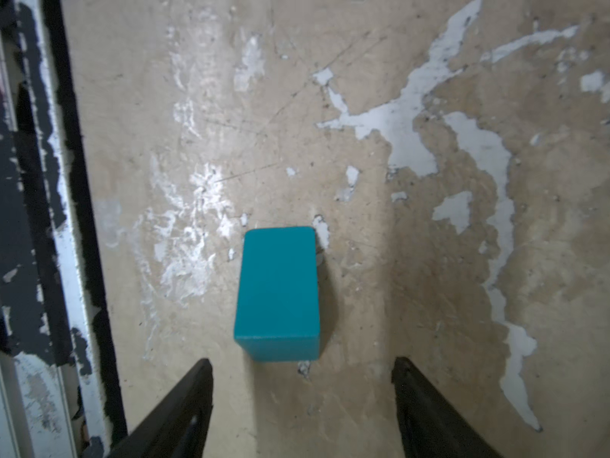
* **estimated depth of the spot at pixel (207, 297):** 0.115 meters
* **the spot at pixel (151, 370) z distance from camera:** 0.122 meters
* **the spot at pixel (542, 306) depth estimate:** 0.113 meters
* **the spot at pixel (163, 65) depth value:** 0.099 meters
* **camera range to the spot at pixel (99, 258):** 0.117 meters
* **the spot at pixel (169, 113) depth estimate:** 0.102 meters
* **the spot at pixel (145, 132) depth estimate:** 0.104 meters
